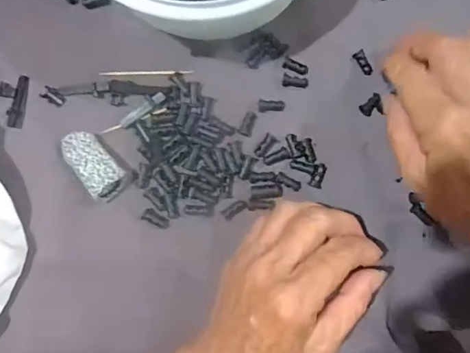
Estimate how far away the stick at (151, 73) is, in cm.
29.2
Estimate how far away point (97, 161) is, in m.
0.276
